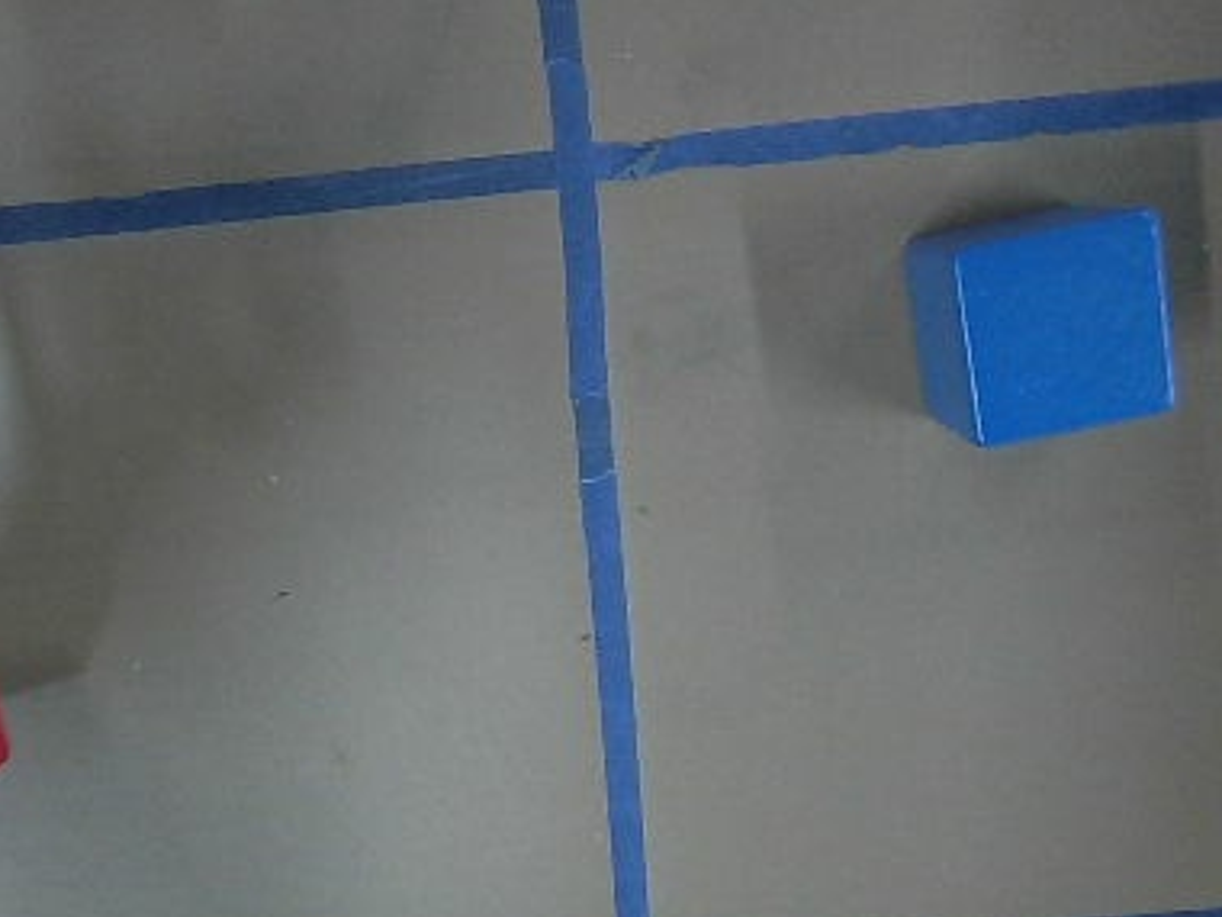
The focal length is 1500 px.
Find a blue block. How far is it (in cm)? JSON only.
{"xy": [1043, 307], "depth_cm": 35.6}
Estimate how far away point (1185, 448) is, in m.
0.418
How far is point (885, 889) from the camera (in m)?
0.455
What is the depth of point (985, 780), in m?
0.445
